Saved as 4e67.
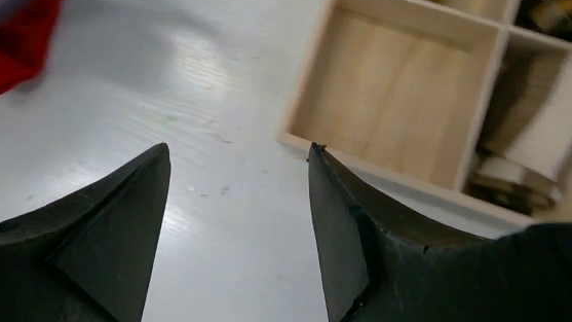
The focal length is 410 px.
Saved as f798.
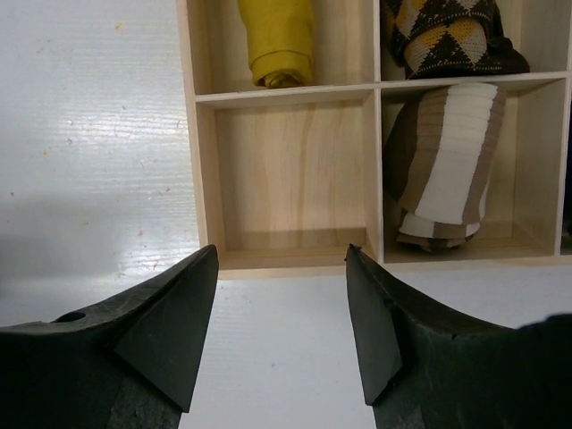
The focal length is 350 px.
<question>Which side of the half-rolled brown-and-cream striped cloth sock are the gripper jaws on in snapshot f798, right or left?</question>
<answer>left</answer>
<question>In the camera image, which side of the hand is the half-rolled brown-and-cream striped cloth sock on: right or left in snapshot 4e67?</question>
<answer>right</answer>
